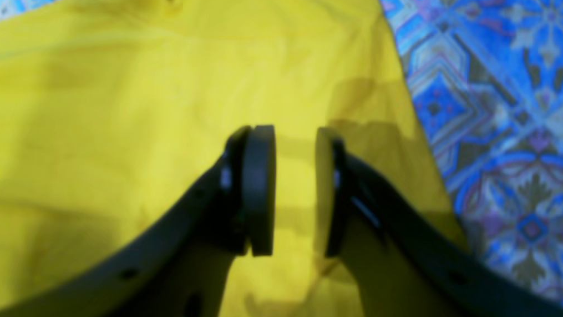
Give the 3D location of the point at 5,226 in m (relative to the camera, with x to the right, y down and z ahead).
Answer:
(-0.213, 0.053, 0.238)

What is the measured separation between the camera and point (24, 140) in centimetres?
24.7

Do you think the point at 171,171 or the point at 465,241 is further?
the point at 171,171

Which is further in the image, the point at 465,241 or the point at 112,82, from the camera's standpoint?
the point at 112,82

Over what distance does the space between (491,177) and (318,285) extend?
0.125 m

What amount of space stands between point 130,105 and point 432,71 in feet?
0.709

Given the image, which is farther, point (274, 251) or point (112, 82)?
point (112, 82)

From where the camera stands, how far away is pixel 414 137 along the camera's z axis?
7.53 inches

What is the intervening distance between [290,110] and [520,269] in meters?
0.169

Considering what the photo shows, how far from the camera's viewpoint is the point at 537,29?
0.615ft

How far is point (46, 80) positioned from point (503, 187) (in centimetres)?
34.1

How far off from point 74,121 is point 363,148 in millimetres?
220

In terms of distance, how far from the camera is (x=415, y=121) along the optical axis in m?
0.193

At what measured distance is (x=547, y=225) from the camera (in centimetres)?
17.0

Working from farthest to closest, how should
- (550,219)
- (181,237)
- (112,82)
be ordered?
1. (112,82)
2. (550,219)
3. (181,237)

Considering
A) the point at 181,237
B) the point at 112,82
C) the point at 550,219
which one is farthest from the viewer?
the point at 112,82

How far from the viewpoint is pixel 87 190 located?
229 millimetres

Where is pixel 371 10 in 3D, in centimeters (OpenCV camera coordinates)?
(6.2, -10.1, 20.7)

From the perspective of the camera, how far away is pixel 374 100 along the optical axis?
0.655 feet

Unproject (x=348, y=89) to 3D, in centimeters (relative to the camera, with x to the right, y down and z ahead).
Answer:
(4.5, -4.6, 20.4)

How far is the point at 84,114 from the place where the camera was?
9.43 inches

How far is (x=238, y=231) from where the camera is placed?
0.309 feet

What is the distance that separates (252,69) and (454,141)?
0.143 metres
